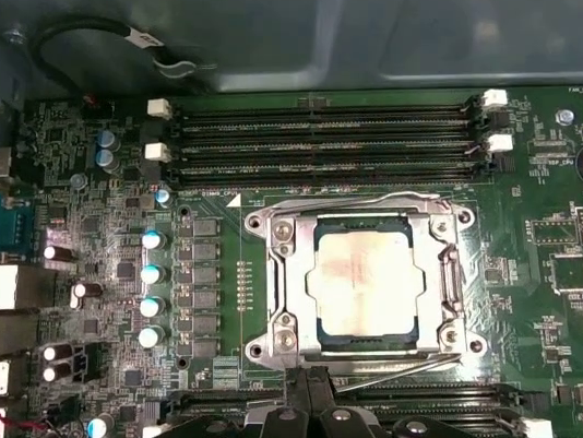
**Question:** Estimate the extra distance from the camera to the point at (x=348, y=46) compared with the point at (x=302, y=393). In centimetres, please. Answer in a sentence.
**Answer:** The range offset of the point at (x=348, y=46) beyond the point at (x=302, y=393) is 3.8 centimetres.

**Question:** Tell me the distance from the viewpoint to the motherboard socket near (x=368, y=282). In centimetres, please. Answer in a sentence.
**Answer:** Seen from the camera, the motherboard socket near (x=368, y=282) lies at a depth of 18.4 centimetres.

**Question:** In the actual world, the motherboard socket near (x=368, y=282) is how far from the point at (x=537, y=97)? In centimetres, please. Answer in a sentence.
**Answer:** The actual distance between the motherboard socket near (x=368, y=282) and the point at (x=537, y=97) is close to 12.2 centimetres.

**Question:** Is the point at (x=26, y=299) less than 40 centimetres away from where the picture was taken? (yes/no)
**Answer:** Yes.

**Question:** Need depth of the point at (x=451, y=287) from the camera. In centimetres, please. Answer in a sentence.
**Answer:** Along the camera's viewing axis, the point at (x=451, y=287) is 18.6 centimetres out.

**Question:** Looking at this photo, what's the depth of the point at (x=346, y=192)? In centimetres, please. Answer in a sentence.
**Answer:** In this image, the depth of the point at (x=346, y=192) is roughly 19.7 centimetres.

